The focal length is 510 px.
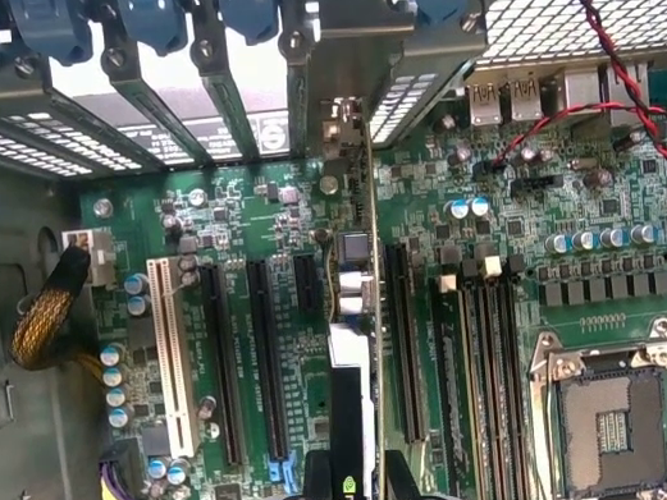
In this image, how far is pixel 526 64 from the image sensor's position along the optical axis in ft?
0.656

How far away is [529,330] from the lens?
0.234 m

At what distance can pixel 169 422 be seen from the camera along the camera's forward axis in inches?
8.14

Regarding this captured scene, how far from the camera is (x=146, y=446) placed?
216 mm

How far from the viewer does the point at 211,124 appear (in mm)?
163

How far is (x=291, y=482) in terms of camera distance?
212mm

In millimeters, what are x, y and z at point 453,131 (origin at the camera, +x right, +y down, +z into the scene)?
(54, -54, 232)

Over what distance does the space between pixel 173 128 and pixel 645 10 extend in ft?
0.505

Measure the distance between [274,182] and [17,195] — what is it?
101 millimetres

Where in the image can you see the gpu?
(352,496)

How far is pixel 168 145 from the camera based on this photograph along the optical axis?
0.595 ft

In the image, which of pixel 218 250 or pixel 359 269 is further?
pixel 218 250

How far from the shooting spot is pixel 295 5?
0.113 metres

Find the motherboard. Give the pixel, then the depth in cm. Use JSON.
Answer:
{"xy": [551, 284], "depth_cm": 23.1}

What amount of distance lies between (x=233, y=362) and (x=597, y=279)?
0.170 m

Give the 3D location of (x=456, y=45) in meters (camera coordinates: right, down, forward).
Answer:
(0.029, -0.048, 0.120)

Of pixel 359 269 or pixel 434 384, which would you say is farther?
pixel 434 384

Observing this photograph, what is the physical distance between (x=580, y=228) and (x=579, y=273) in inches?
0.82

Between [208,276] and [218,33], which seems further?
[208,276]
